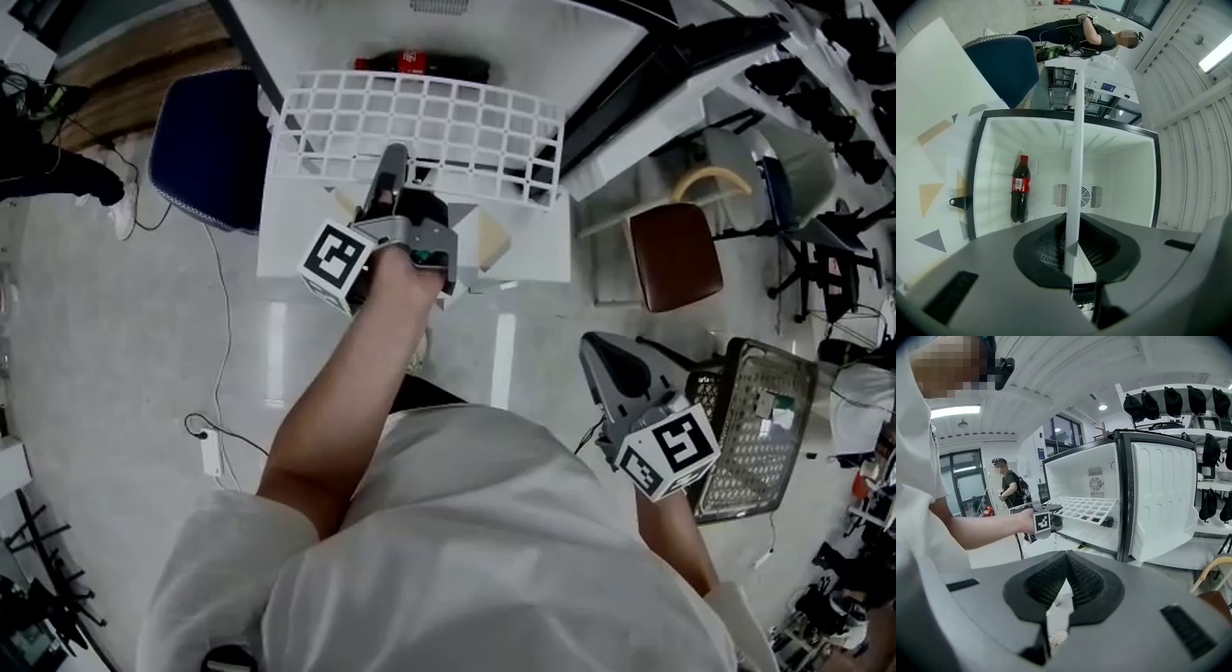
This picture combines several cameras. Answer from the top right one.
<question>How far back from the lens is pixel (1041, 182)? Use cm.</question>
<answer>about 37.4 cm</answer>
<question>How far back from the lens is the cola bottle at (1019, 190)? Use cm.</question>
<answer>about 31.2 cm</answer>
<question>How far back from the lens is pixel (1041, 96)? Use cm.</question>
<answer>about 215.6 cm</answer>
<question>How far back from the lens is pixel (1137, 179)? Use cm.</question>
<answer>about 23.2 cm</answer>
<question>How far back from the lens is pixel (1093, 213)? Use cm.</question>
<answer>about 36.7 cm</answer>
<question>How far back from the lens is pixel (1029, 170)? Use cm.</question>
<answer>about 34.9 cm</answer>
